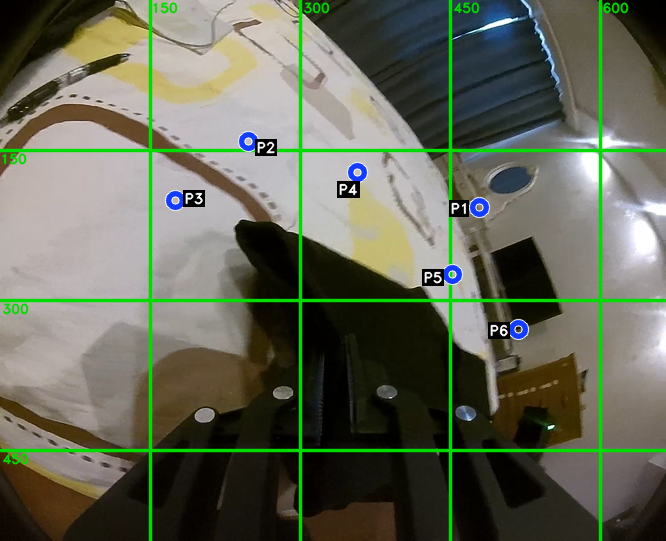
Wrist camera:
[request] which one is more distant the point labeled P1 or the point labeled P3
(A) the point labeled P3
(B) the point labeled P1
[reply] (B) the point labeled P1
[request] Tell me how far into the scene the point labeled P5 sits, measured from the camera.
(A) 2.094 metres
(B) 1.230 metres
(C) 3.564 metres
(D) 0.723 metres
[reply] (D) 0.723 metres
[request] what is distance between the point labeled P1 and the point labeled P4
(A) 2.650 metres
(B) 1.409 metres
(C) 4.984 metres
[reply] (A) 2.650 metres
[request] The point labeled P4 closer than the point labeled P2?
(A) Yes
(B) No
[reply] (B) No
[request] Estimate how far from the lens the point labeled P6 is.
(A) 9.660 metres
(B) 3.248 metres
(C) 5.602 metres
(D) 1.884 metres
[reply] (D) 1.884 metres
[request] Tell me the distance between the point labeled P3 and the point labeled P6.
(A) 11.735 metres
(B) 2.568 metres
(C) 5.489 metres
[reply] (B) 2.568 metres
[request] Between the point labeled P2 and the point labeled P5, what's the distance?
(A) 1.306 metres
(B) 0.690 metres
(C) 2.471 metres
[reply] (B) 0.690 metres
